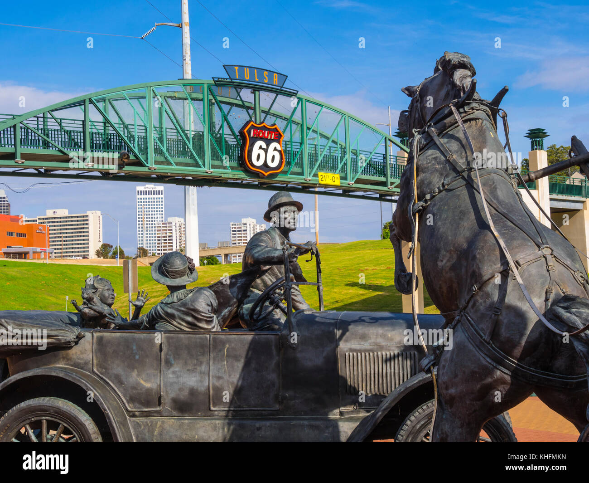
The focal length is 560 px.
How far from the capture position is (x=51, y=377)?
5254mm

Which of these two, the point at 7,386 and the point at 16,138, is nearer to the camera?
the point at 7,386

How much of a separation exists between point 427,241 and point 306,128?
19294mm

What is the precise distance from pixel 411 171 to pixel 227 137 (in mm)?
17388

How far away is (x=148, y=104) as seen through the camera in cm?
1950

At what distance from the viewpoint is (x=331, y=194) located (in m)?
22.2

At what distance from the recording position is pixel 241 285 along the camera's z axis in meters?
6.72

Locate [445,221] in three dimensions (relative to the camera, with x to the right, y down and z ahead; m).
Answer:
(0.95, -0.12, 3.50)

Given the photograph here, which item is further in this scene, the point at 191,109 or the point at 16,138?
the point at 191,109

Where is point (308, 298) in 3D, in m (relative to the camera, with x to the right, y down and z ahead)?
(0.59, 2.41, 23.78)

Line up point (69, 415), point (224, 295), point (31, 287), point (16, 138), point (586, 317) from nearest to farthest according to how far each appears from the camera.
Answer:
point (586, 317)
point (69, 415)
point (224, 295)
point (16, 138)
point (31, 287)

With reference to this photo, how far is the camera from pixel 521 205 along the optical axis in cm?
347

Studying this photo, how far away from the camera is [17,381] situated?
17.0 ft

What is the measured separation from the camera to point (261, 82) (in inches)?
823

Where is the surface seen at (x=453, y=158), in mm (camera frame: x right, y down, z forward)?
(1035, -544, 3639)

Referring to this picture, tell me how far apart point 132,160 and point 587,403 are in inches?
680

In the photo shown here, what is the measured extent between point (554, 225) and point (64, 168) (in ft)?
51.8

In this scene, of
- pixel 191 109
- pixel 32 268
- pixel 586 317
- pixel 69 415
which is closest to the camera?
pixel 586 317

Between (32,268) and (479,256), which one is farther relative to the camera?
(32,268)

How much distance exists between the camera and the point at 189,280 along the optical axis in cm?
620

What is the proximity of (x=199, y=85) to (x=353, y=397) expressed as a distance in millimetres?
17225

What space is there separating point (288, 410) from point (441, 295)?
7.56 ft

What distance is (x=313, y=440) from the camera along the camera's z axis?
5082 millimetres
